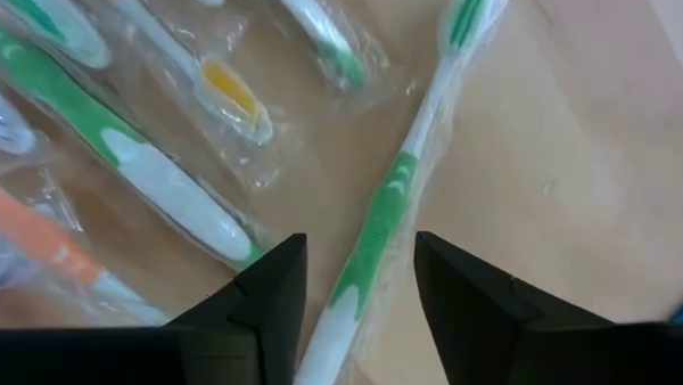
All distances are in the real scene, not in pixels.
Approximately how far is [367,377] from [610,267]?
0.336ft

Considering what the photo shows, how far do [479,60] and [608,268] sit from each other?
0.093 meters

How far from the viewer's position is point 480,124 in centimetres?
13.4

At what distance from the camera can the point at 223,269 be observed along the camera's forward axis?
0.133 m

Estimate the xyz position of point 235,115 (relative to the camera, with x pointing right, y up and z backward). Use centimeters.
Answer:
(-3.6, 2.6, -12.3)

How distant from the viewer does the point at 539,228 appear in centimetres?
14.0

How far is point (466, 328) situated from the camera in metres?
0.077

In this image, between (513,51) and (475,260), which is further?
(513,51)

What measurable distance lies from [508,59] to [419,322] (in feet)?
0.332

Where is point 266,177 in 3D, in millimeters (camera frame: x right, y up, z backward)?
(-26, 5, -128)

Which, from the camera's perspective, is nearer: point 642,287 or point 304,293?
point 304,293

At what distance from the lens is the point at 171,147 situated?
4.85 inches

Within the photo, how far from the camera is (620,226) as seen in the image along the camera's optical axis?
142mm

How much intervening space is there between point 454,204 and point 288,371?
84 mm

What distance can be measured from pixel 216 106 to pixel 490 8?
0.324 feet

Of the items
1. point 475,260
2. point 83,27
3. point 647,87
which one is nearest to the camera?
point 475,260

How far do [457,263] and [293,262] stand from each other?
37mm

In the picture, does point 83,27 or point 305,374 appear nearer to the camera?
point 83,27

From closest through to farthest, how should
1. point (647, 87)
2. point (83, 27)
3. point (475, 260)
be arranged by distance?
point (475, 260), point (83, 27), point (647, 87)

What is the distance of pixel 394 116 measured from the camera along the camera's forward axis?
131 mm

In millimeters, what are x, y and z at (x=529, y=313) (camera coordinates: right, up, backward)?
(31, -20, -62)

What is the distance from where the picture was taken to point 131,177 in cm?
12.1

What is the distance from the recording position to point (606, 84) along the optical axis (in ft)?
0.445
